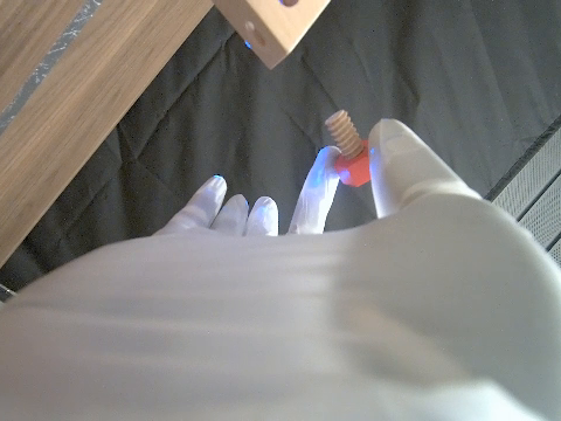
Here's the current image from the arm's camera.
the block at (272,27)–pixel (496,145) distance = 89.5 cm
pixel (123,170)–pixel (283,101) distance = 35.1 cm
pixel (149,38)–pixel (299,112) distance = 30.7 cm
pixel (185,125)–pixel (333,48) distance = 34.7 cm
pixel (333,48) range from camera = 57.2 cm
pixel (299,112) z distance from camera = 57.5 cm
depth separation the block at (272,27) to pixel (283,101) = 45.4 cm
